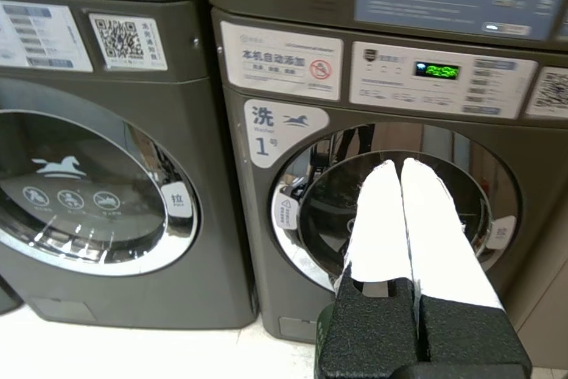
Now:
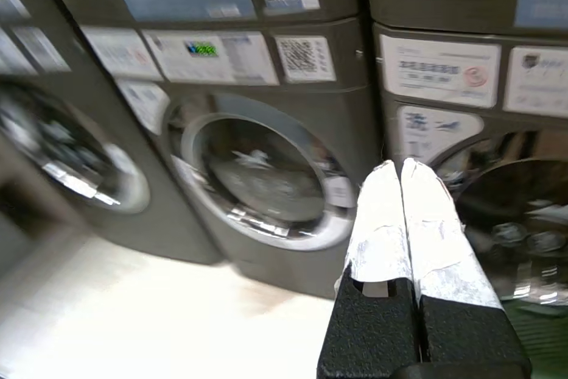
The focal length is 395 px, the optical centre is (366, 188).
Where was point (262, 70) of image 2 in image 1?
[70, 54]
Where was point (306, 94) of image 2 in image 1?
[132, 85]
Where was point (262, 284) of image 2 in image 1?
[72, 325]
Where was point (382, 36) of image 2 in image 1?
[223, 23]
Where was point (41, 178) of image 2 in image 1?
out of view
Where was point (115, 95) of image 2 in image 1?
out of view
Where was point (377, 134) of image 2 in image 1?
[220, 131]
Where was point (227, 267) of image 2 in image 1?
[26, 312]
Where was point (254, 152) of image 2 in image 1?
[59, 156]
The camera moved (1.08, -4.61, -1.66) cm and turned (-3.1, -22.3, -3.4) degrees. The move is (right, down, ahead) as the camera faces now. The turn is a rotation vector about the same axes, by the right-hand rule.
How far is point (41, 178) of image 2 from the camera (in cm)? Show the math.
Match in image 1: out of view, so can't triangulate
Estimated depth ≈ 148.9 cm
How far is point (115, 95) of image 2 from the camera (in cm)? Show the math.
Match in image 1: out of view, so can't triangulate
Estimated depth ≈ 104.6 cm
